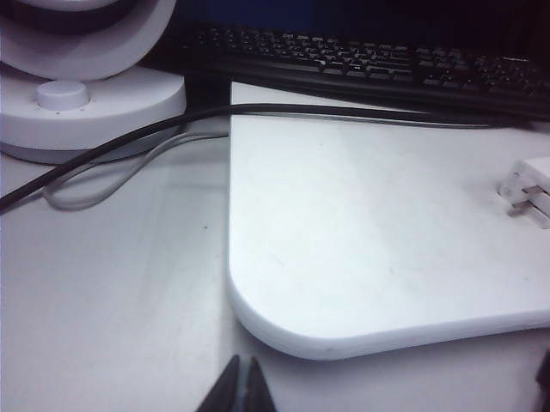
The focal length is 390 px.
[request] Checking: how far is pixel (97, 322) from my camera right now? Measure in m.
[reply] 0.23 m.
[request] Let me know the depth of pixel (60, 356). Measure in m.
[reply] 0.21 m.
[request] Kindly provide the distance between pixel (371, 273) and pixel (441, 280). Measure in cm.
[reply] 4 cm.
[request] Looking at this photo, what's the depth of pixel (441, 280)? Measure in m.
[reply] 0.21 m.
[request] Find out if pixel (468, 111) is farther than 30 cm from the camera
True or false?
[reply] True.
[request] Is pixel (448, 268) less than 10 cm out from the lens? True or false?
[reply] False.
